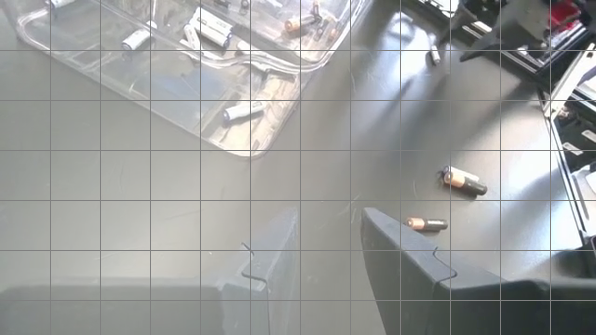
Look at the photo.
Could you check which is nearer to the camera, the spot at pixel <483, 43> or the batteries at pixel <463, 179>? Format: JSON {"answer": "batteries at pixel <463, 179>"}
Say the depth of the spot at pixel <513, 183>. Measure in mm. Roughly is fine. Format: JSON {"answer_mm": 373}
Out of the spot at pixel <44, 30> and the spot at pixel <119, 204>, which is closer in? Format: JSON {"answer": "spot at pixel <119, 204>"}
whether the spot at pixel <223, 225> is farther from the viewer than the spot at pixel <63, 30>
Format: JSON {"answer": false}
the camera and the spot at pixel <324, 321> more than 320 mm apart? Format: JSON {"answer": false}
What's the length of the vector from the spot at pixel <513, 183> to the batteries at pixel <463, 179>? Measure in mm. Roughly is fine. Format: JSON {"answer_mm": 106}
